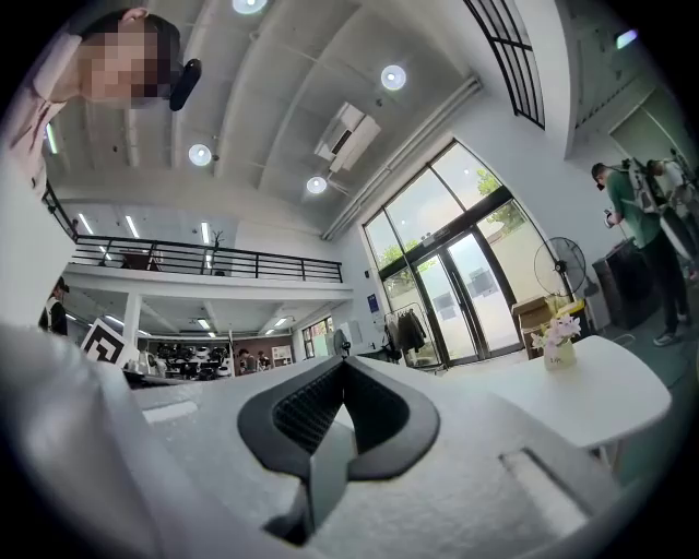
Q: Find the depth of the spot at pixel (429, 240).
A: The depth is 331.4 cm.
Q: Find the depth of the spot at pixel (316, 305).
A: The depth is 561.5 cm.
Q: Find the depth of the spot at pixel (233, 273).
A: The depth is 360.5 cm.
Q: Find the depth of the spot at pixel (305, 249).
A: The depth is 499.4 cm.
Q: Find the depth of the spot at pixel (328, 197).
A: The depth is 523.9 cm.
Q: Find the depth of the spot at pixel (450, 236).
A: The depth is 294.4 cm.
